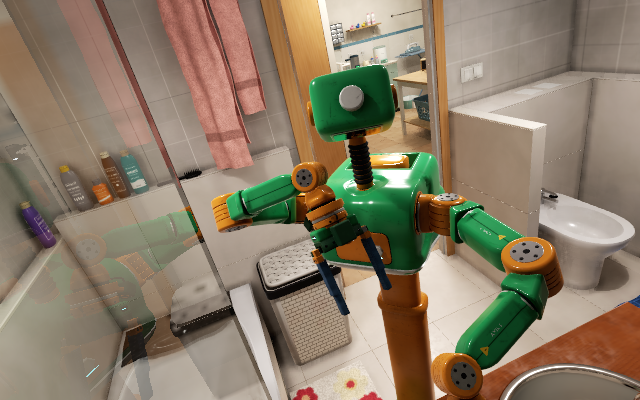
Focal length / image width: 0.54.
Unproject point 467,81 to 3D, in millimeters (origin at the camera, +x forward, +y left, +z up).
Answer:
(2075, -866, 695)

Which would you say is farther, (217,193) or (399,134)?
(399,134)

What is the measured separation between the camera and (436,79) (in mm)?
2000

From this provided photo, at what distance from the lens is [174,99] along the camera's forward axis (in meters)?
1.609

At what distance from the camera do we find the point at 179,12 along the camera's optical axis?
1362 mm

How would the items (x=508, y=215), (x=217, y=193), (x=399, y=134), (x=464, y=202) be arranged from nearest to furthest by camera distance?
(x=464, y=202), (x=217, y=193), (x=508, y=215), (x=399, y=134)

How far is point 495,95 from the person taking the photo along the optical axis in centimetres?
215.3

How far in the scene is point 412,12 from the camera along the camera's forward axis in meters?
6.139

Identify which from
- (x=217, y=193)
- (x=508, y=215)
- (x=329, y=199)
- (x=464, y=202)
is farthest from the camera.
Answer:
(x=508, y=215)

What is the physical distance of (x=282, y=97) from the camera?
69.38 inches

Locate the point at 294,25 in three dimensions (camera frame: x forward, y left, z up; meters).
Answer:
(2.876, 0.207, 1.420)

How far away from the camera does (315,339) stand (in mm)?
1928

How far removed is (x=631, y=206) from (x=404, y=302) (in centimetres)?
190.8

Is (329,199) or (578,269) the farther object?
(578,269)

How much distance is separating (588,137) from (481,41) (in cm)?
93.5

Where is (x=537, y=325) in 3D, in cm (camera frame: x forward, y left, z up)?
(189.1, -116.3, -67.1)

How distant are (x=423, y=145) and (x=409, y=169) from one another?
154.62 inches

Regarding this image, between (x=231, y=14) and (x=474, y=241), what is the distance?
130.0cm

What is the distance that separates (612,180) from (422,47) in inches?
198.28

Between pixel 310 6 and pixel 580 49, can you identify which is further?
pixel 310 6

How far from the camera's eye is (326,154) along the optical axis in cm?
338.4

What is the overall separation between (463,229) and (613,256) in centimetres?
224.4

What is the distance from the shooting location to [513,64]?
213.6cm
